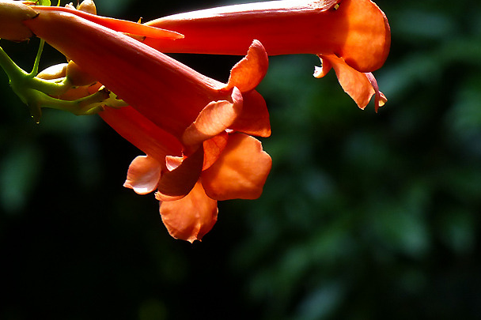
The flower tube seen at [297, 27] is how far from the cluster of flowers seen at [193, 101]?
[a] 0.3 inches
[b] 1.4 inches
[c] 0.7 inches
-> b
